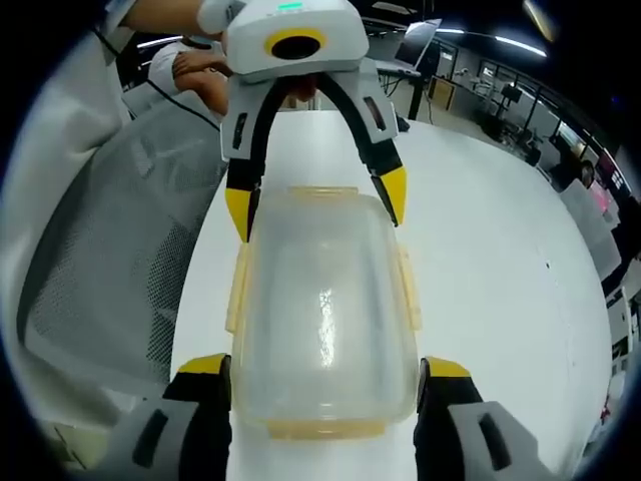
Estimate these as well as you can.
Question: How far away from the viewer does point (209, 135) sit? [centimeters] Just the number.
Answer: 32

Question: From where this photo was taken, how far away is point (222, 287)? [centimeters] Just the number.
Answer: 20

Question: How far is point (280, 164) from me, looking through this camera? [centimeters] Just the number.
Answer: 32

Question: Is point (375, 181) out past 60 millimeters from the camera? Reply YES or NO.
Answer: YES

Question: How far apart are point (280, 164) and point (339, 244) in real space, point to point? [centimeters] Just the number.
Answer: 20

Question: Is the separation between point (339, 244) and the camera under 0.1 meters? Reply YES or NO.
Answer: NO

